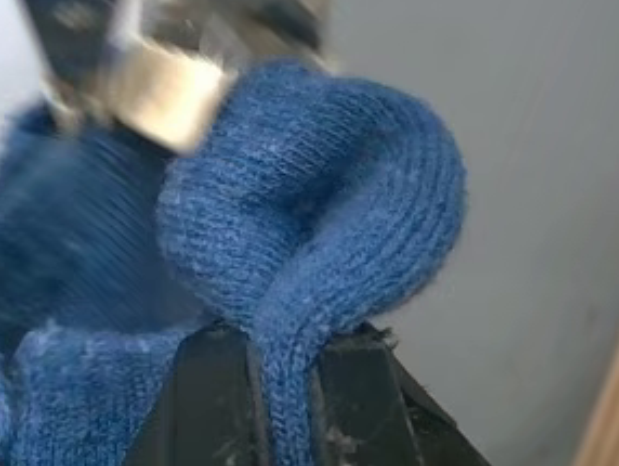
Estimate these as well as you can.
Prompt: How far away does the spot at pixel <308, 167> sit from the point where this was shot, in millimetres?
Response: approx. 103mm

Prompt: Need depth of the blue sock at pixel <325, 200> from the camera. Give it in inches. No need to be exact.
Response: approx. 4in

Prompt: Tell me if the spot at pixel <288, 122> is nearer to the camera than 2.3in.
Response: no

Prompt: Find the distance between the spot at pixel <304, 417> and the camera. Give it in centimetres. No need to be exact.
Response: approx. 8cm

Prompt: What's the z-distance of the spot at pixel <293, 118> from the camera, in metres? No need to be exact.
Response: approx. 0.10m

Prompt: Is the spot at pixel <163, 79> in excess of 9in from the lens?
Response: no

